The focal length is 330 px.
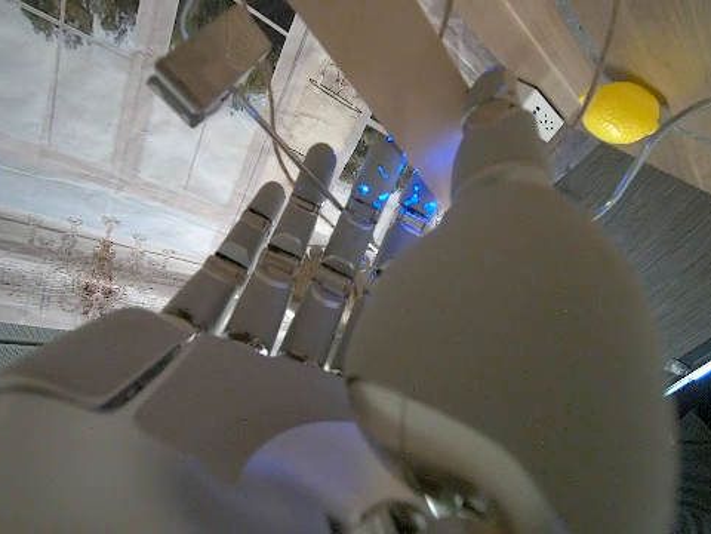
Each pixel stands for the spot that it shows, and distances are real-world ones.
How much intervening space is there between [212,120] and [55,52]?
0.206 m

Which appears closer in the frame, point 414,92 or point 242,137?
point 414,92

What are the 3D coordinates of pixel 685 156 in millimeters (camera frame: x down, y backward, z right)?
(-145, -527, 468)

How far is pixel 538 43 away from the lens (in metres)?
0.500

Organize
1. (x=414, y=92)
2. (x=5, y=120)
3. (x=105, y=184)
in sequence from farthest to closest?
(x=105, y=184) → (x=5, y=120) → (x=414, y=92)

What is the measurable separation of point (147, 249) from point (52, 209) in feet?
0.505

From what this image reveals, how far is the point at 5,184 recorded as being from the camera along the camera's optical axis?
1.525 ft

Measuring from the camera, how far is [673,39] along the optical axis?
31.7 centimetres

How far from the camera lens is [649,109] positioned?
16.43 inches

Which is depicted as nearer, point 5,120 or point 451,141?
point 451,141

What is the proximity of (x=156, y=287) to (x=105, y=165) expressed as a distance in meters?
0.246

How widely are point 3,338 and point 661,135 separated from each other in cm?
182.2

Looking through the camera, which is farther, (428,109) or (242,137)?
(242,137)

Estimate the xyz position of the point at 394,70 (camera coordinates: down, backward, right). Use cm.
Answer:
(-6.1, -11.5, 1.3)

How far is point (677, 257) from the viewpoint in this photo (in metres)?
1.579

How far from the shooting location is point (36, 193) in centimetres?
48.7

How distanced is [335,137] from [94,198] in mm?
435

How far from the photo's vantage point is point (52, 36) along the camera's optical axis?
0.400m

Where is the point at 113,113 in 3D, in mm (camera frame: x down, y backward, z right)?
(-214, -471, -366)

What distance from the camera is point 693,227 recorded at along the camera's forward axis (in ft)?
5.111

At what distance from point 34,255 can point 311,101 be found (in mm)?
553

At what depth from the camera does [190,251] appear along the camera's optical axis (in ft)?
2.124

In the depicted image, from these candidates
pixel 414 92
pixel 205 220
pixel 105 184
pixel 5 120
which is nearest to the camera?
pixel 414 92
